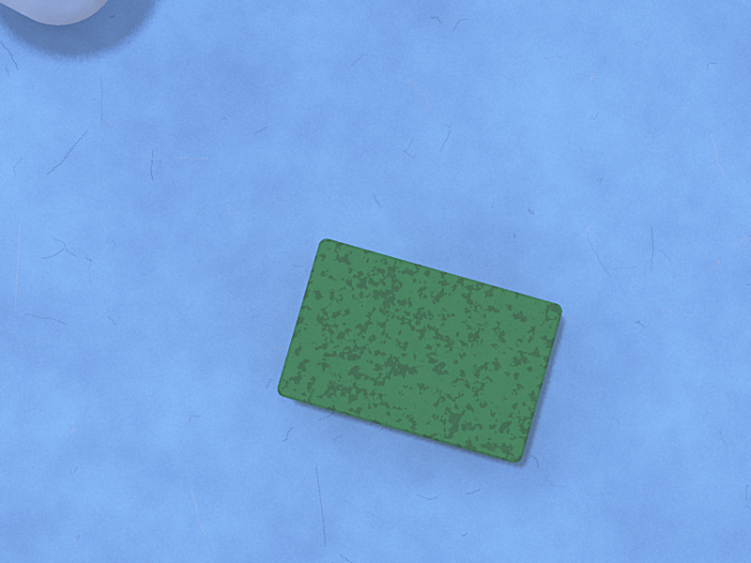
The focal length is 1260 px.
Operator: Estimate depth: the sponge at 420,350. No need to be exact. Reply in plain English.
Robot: The camera is 51 cm from the sponge at 420,350.
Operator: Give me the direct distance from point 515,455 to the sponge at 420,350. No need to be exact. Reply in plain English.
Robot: Approximately 6 cm.
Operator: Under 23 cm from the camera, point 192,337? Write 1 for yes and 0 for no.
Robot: 0
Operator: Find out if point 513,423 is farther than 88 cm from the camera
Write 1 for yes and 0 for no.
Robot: 0
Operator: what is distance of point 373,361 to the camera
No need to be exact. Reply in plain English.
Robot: About 51 cm from the camera.
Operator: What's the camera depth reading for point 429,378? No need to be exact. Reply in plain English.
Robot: Roughly 51 cm.
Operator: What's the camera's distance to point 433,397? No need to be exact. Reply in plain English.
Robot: 51 cm or so.
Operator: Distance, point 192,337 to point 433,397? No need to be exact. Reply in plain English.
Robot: They're about 11 cm apart.
